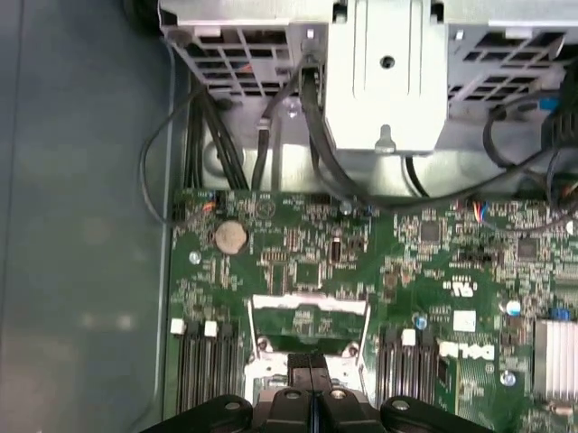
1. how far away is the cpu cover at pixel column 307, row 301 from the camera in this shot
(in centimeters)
About 18.1 cm from the camera.
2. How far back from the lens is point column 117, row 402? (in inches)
7.0 in or so.
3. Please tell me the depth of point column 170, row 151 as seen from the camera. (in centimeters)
It's 22.8 cm away.
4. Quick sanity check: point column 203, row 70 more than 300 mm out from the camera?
No
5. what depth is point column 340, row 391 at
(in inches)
Close to 4.3 in.
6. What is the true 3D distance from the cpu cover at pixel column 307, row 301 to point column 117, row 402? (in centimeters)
10.8 cm or so.
